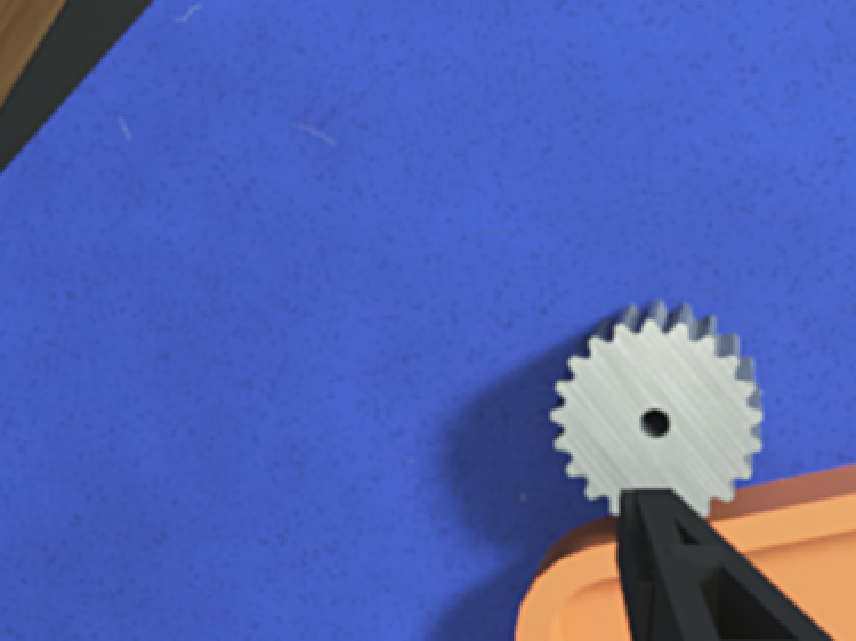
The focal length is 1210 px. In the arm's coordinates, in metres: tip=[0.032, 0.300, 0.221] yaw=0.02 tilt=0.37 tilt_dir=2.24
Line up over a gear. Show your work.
Gear: at (672, 384)
Spot straight below the gripper: (504, 315)
Offset right in the picture ≈ 0.038 m
Offset up in the picture ≈ -0.008 m
Picture right, in the arm's axes = (cos(yaw), sin(yaw)) = (cos(0.02), sin(0.02)) = (1.000, 0.020)
Picture up, in the arm's axes = (-sin(yaw), cos(yaw)) = (-0.020, 1.000)
Move = offset right · picture right + offset up · picture up = 0.038 · (1.000, 0.020) + (-0.008) · (-0.020, 1.000) = (0.038, -0.007) m
Goal = tip + move = (0.032, 0.300) + (0.038, -0.007) = (0.070, 0.293) m
Distance to move = √(0.038² + (-0.007)²) = 0.039 m
Lined up already (within 0.02 m)? 0.039 ≥ 0.02, so no
